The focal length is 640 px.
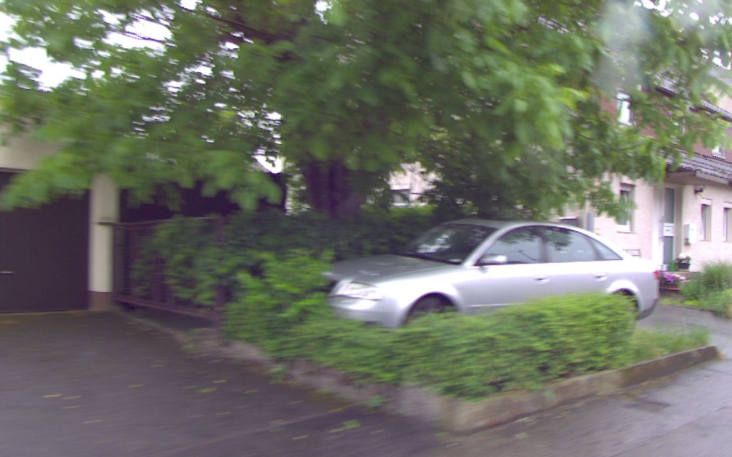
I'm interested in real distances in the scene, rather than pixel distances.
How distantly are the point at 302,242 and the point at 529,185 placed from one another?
2.85 metres

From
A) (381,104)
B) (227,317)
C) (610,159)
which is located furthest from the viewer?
(610,159)

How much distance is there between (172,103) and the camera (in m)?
6.82

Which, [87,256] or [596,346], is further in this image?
[87,256]

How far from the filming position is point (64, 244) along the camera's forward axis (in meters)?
10.4

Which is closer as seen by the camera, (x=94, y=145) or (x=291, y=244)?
(x=94, y=145)

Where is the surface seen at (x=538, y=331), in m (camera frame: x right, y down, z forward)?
(1.46, 0.84, 5.40)

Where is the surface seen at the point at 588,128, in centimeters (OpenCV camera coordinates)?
(328, -141, 949)

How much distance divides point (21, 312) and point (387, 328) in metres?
6.98

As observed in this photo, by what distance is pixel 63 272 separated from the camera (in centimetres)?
1043

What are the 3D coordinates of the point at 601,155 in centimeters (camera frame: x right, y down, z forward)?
(312, -94, 856)

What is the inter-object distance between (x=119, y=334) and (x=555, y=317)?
5.76m

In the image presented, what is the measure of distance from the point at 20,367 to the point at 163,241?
7.70 feet

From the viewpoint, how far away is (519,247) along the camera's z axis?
7597 mm

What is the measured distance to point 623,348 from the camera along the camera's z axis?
20.4 feet

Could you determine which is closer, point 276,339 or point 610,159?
point 276,339

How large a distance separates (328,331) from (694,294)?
9.37 metres

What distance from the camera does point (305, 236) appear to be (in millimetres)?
7806

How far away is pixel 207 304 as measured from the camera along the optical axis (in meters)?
7.38

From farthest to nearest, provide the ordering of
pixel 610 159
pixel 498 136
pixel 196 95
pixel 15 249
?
pixel 15 249 → pixel 610 159 → pixel 196 95 → pixel 498 136

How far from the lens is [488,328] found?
4.92 meters

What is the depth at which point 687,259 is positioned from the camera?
15.8 metres

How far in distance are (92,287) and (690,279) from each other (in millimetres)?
11018
